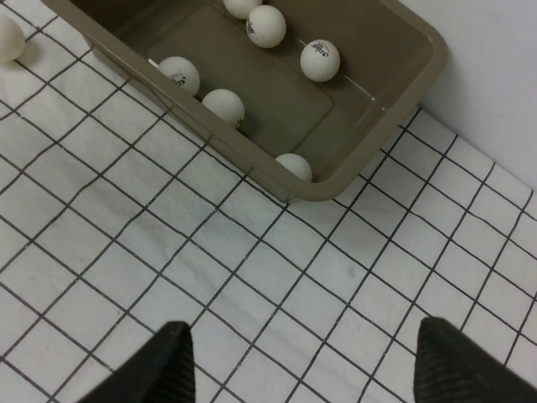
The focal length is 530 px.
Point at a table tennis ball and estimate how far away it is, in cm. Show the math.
Position in the image: (265, 24)
Edge pixels: (246, 26), (286, 26)
Size in the image = 286 - 246 = 40 px
Actual size: about 4.1 cm
Depth = focal length * actual size / size in the image = 530 * 4.1 / 40 = 54.3 cm
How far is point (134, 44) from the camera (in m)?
0.521
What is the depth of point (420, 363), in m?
0.114
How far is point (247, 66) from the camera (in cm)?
54.2
